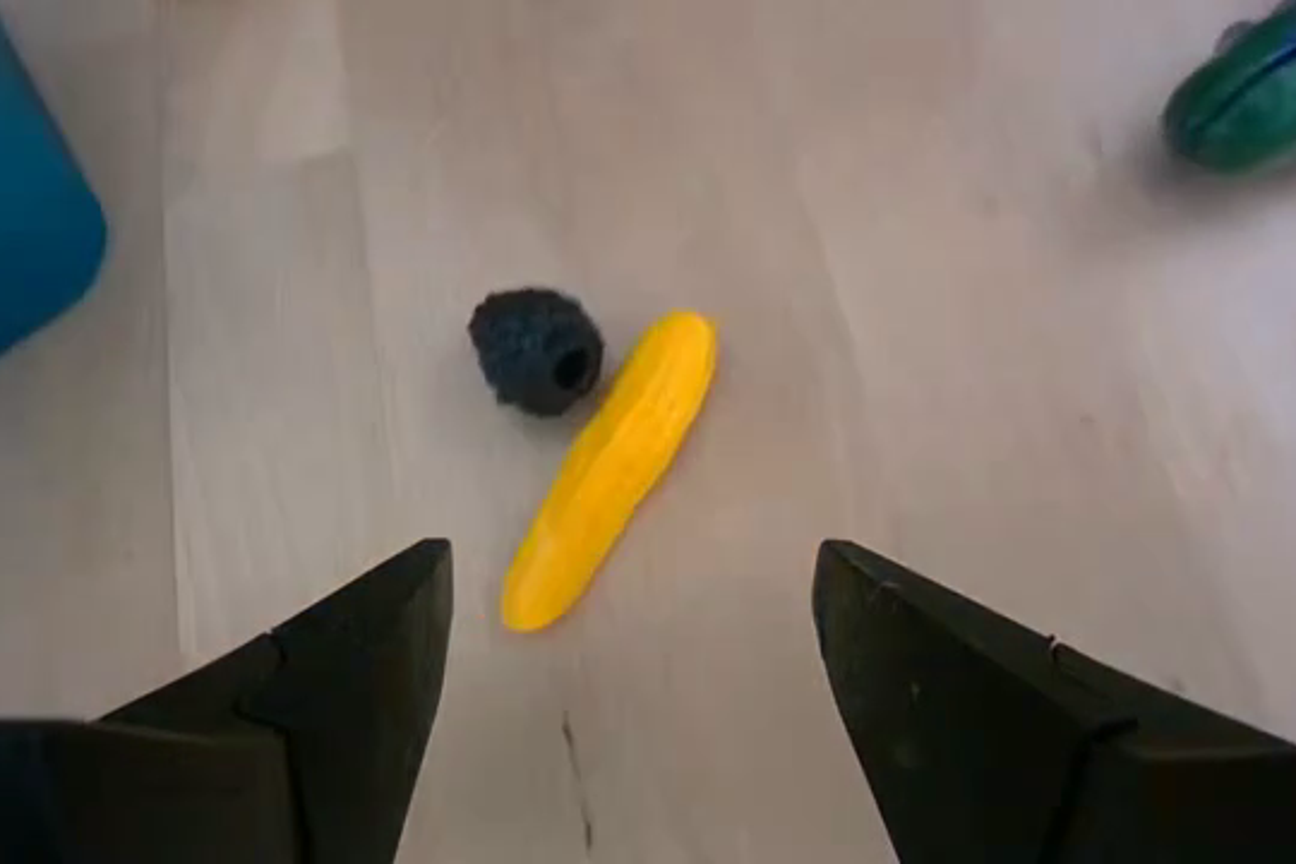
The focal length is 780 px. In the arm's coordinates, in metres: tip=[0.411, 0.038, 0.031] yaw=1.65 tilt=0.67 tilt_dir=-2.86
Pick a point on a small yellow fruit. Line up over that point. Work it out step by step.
Small yellow fruit: pixel (627, 442)
Going straight down, the gripper lands at: (653, 600)
Offset right in the image ≈ -0.003 m
Offset up in the image ≈ 0.025 m
Image right, in the arm's axes = (cos(yaw), sin(yaw)) = (cos(1.65), sin(1.65)) = (-0.079, 0.997)
Image up, in the arm's axes = (-sin(yaw), cos(yaw)) = (-0.997, -0.079)
Move = offset right * image right + offset up * image up = -0.003 * (-0.079, 0.997) + 0.025 * (-0.997, -0.079) = (-0.025, -0.005) m
New position = tip + move = (0.411, 0.038) + (-0.025, -0.005) = (0.386, 0.033) m
Distance to move = sqrt((-0.025)^2 + (-0.005)^2) = 0.025 m
Lined up already (within 0.02 m)? 0.025 >= 0.02, so no
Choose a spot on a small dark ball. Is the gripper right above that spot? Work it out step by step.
Small dark ball: pixel (538, 339)
Going straight down, the gripper lands at: (653, 600)
Offset right in the image ≈ -0.018 m
Offset up in the image ≈ 0.043 m
Image right, in the arm's axes = (cos(yaw), sin(yaw)) = (cos(1.65), sin(1.65)) = (-0.079, 0.997)
Image up, in the arm's axes = (-sin(yaw), cos(yaw)) = (-0.997, -0.079)
Move = offset right * image right + offset up * image up = -0.018 * (-0.079, 0.997) + 0.043 * (-0.997, -0.079) = (-0.041, -0.021) m
New position = tip + move = (0.411, 0.038) + (-0.041, -0.021) = (0.370, 0.017) m
Distance to move = sqrt((-0.041)^2 + (-0.021)^2) = 0.046 m
Lined up (within 0.02 m)? 0.046 >= 0.02, so no
